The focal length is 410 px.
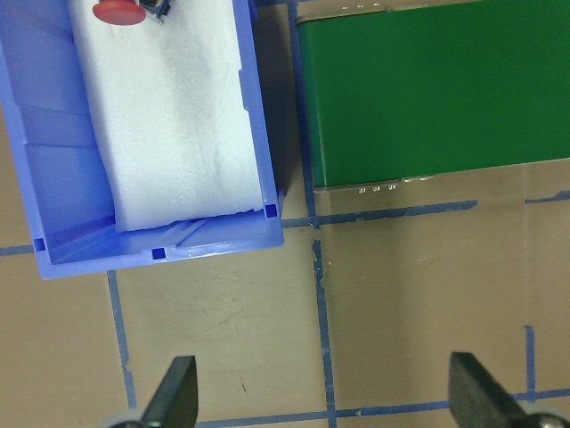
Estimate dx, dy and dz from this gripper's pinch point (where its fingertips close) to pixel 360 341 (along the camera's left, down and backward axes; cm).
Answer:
(-7.3, 9.1, -32.5)

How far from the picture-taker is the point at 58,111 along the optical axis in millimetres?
372

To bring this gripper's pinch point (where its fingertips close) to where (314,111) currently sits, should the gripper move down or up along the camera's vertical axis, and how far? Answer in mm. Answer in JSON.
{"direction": "up", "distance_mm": 153}

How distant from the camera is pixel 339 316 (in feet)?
1.579

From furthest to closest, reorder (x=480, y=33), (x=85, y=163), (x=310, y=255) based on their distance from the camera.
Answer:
(x=310, y=255) → (x=85, y=163) → (x=480, y=33)

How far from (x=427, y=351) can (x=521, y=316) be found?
11.5cm

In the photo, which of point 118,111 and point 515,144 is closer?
point 515,144

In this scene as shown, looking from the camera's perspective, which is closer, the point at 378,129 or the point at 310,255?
the point at 378,129

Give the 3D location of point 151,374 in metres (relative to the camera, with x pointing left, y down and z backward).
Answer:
(0.163, 0.192, -0.497)

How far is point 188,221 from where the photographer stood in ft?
1.441

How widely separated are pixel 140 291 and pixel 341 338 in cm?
24.2

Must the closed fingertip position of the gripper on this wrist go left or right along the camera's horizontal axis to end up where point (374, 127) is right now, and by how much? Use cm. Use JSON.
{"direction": "right", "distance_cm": 6.7}

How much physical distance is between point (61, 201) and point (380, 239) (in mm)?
323

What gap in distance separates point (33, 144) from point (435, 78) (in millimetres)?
348

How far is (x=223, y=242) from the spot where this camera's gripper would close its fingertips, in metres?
0.187

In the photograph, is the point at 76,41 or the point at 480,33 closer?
the point at 480,33

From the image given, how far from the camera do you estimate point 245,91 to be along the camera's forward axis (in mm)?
314

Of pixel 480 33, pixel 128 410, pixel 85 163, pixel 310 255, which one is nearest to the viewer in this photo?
pixel 480 33

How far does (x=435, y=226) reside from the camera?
0.463 meters

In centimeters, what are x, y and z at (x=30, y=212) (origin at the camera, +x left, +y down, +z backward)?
(20.6, -0.2, -33.1)

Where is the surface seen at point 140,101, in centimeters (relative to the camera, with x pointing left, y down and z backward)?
(14.9, -11.6, -41.9)

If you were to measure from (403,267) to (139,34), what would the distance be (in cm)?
37.4

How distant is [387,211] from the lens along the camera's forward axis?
1.516 feet

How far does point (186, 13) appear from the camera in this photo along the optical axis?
408 millimetres

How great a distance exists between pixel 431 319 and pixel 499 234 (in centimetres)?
12.3

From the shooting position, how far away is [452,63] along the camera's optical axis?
37.1cm

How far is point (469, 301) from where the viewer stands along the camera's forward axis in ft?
1.559
